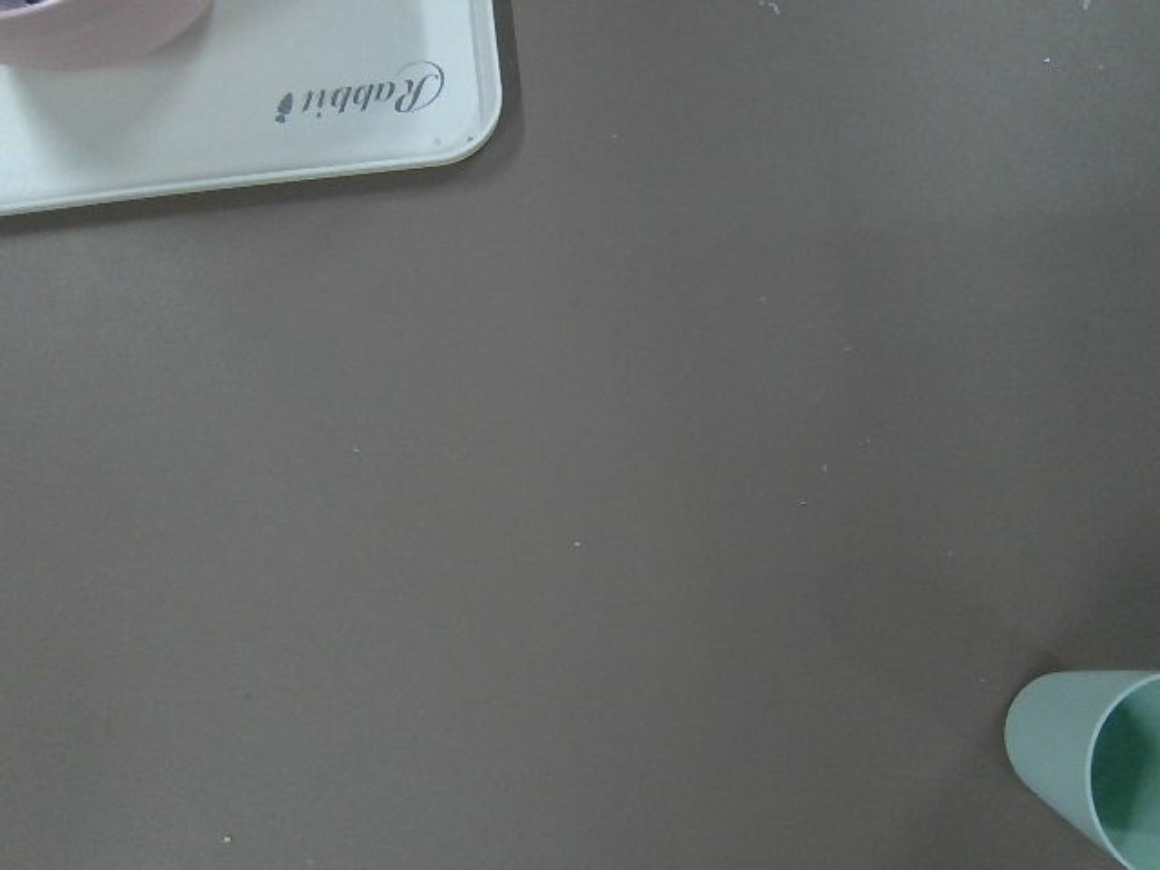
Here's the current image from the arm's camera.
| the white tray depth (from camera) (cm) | 43.2 |
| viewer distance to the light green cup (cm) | 29.8 |
